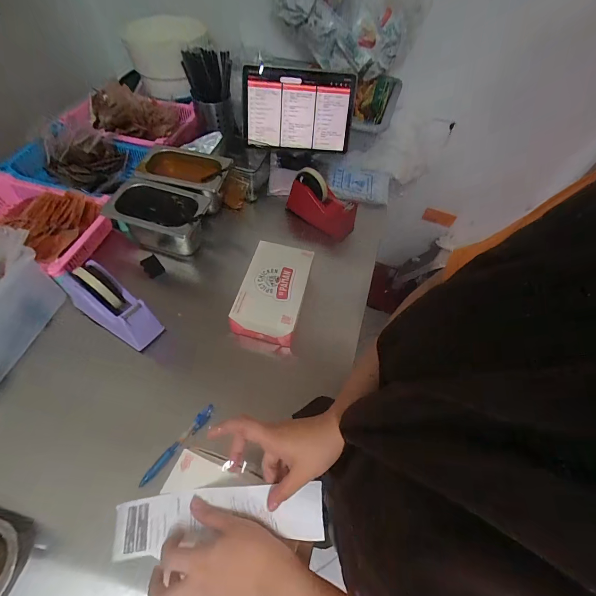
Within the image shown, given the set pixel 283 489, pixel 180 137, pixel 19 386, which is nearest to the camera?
pixel 283 489

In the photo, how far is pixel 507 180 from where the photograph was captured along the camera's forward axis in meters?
1.22

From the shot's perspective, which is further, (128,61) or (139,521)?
(128,61)

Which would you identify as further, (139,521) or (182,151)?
(182,151)

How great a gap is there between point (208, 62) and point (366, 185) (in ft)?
1.50

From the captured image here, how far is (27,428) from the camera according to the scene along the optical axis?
0.54 meters

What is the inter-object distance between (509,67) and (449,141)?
0.783 ft

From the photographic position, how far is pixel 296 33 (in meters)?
0.90

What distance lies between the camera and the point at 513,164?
3.864ft

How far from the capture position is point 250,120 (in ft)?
2.45

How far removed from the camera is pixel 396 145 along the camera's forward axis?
0.93m

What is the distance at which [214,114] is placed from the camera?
780 millimetres

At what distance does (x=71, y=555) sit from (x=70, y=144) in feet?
2.61

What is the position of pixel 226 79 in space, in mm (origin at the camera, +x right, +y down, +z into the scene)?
(-161, -488, 726)

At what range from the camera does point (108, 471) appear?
607 millimetres

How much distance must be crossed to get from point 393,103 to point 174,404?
976 mm

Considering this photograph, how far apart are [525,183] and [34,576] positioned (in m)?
1.70

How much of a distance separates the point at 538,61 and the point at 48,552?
1651mm

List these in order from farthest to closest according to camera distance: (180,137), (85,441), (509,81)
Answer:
(509,81)
(180,137)
(85,441)

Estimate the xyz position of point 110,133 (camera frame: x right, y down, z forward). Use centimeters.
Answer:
(-45.3, -39.7, 78.4)

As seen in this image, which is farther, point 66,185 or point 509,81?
point 509,81

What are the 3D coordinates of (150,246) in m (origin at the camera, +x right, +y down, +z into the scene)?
(-0.293, -0.102, 0.646)

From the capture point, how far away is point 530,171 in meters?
1.21
